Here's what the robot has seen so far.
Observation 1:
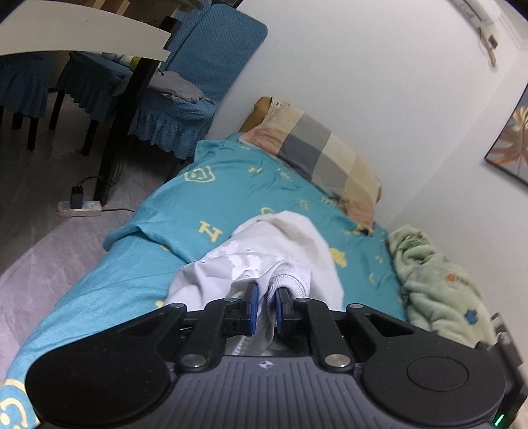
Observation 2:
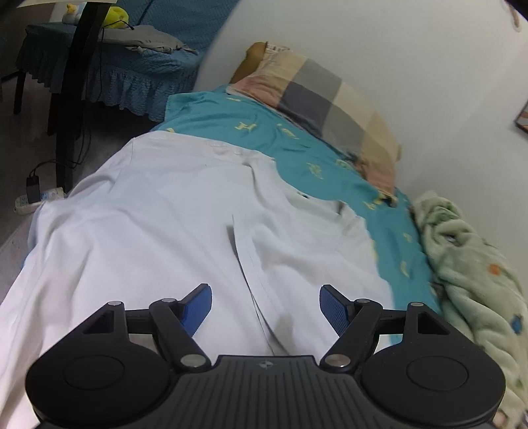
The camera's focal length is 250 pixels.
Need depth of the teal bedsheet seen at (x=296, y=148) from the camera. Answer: about 0.56 m
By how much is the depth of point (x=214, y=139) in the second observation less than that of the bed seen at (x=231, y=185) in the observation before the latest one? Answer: 0.18 m
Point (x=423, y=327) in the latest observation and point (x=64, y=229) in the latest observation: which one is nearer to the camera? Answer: point (x=423, y=327) in the latest observation
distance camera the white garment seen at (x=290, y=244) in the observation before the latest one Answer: about 0.41 m
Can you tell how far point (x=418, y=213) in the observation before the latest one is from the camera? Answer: about 1.33 m
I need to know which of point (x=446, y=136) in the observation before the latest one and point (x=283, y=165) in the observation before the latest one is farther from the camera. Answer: point (x=446, y=136) in the observation before the latest one
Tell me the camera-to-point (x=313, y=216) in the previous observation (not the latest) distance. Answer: about 0.73 m
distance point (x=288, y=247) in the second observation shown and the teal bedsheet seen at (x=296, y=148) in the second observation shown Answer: about 0.38 m
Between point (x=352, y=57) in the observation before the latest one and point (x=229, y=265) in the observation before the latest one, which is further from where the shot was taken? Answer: point (x=352, y=57) in the observation before the latest one
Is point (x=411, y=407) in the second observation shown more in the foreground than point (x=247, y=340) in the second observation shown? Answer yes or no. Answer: yes
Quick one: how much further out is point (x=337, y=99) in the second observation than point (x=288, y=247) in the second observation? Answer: about 0.54 m
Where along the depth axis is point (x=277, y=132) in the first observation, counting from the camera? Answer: about 1.00 m
